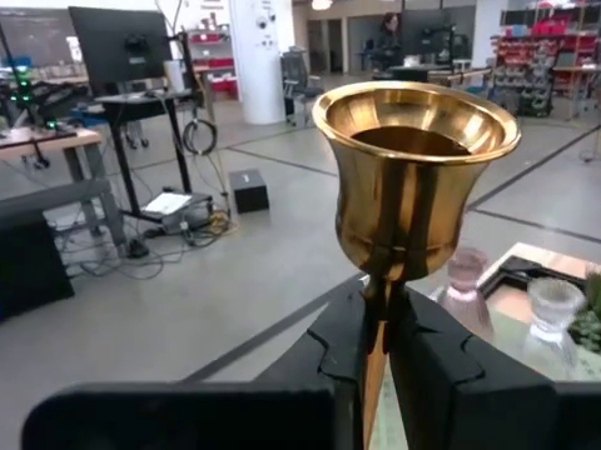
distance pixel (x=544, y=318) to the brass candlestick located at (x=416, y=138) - 27.3 centimetres.
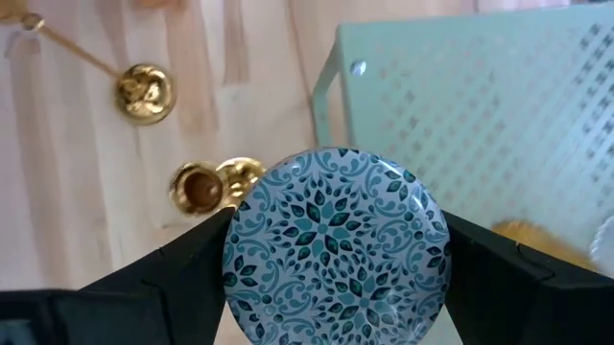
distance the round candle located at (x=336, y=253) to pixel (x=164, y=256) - 4.3 centimetres.
